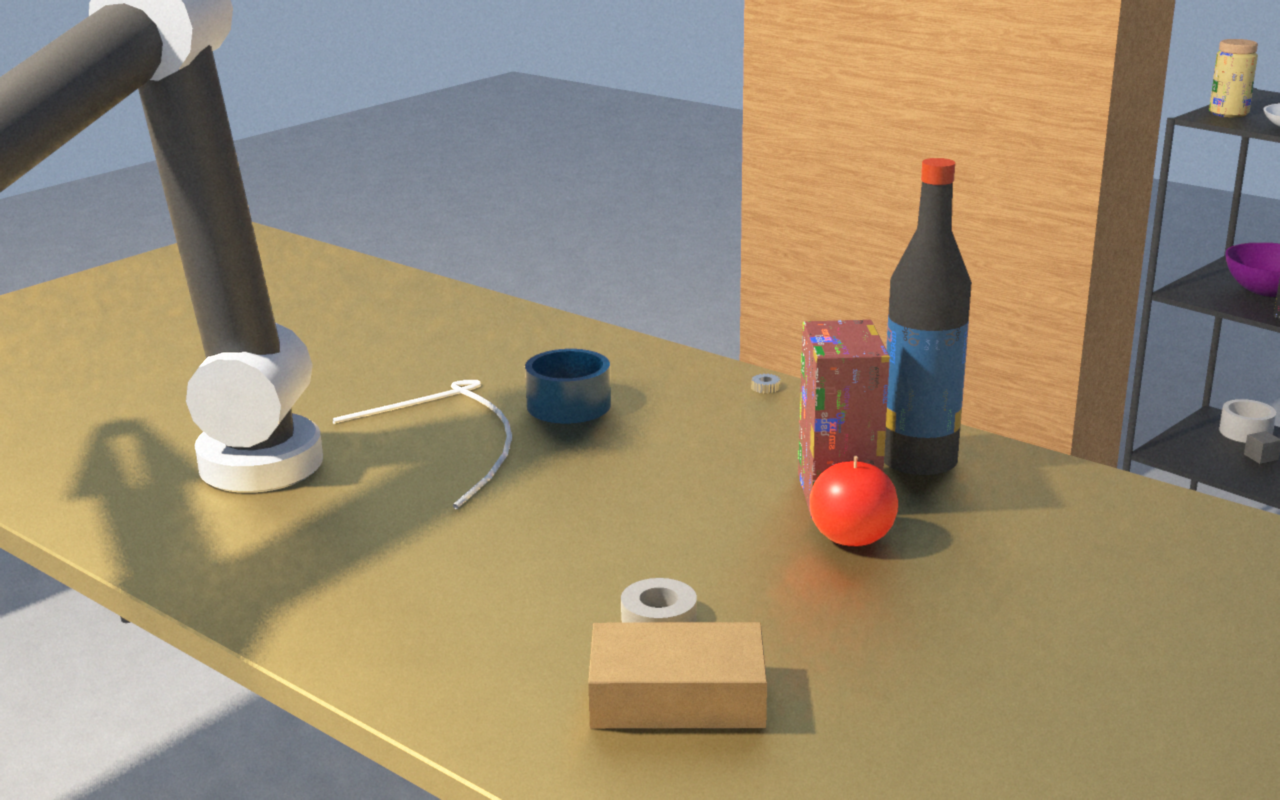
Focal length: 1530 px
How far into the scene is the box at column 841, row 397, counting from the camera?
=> About 136 centimetres.
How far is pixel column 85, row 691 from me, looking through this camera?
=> About 275 centimetres.
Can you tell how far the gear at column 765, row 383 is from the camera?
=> About 167 centimetres.
